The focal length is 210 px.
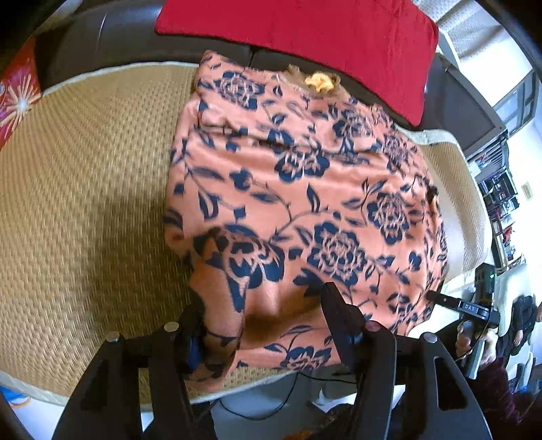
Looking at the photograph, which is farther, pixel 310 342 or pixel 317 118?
pixel 317 118

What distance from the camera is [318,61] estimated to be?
0.338m

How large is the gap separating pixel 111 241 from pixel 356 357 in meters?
0.209

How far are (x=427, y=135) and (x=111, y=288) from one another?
0.946m

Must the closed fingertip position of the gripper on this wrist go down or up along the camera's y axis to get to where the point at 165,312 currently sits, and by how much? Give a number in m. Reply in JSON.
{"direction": "down", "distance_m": 0.036}

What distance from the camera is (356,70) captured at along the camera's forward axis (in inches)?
14.51

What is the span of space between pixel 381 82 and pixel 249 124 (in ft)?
1.636

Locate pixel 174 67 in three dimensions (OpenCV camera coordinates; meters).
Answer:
(-0.151, -0.261, 0.227)

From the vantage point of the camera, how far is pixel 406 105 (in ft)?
1.568

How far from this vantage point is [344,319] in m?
0.084

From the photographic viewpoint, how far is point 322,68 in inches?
13.81

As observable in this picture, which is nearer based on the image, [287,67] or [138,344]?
[138,344]

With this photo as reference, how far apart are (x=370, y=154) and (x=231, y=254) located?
0.230 m

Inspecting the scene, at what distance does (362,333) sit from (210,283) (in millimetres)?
70

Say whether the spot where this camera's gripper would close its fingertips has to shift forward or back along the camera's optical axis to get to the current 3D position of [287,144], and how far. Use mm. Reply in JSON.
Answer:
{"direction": "forward", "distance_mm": 73}

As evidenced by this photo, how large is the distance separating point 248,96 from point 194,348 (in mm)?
246

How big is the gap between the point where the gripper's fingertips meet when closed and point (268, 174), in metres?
0.107

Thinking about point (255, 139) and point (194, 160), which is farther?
point (255, 139)

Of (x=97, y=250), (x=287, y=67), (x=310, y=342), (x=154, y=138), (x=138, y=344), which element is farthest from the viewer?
(x=287, y=67)

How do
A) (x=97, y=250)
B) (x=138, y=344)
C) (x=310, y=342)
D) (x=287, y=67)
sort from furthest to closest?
(x=287, y=67) → (x=97, y=250) → (x=310, y=342) → (x=138, y=344)

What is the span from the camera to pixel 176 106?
0.220m

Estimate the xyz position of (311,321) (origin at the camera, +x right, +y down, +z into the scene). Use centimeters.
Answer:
(2.5, 5.3, 11.4)

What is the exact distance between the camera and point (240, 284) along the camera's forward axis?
0.090m

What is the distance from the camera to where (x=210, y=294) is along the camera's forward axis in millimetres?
86

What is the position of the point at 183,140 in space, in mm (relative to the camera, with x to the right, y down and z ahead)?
(-76, -81, 159)

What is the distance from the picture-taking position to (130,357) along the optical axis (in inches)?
2.37

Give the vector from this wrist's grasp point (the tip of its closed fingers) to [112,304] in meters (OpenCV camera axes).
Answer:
(-0.140, 0.029, 0.007)
